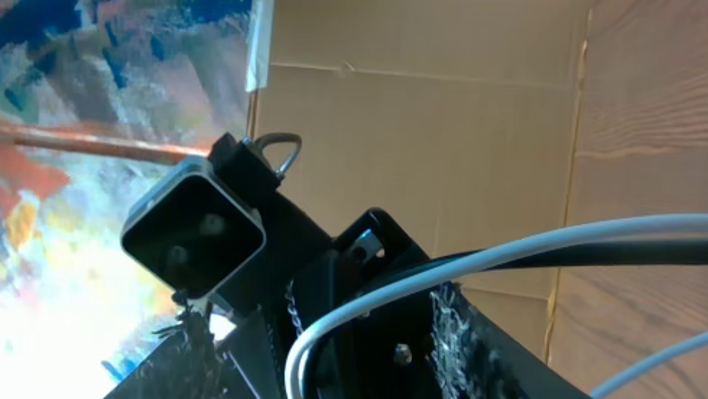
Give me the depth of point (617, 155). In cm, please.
68.8

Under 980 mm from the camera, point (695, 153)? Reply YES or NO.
YES

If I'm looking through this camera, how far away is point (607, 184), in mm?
709

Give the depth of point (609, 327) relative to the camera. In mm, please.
665

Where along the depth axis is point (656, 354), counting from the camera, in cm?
54.2

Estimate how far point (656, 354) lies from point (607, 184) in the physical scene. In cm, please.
25.5

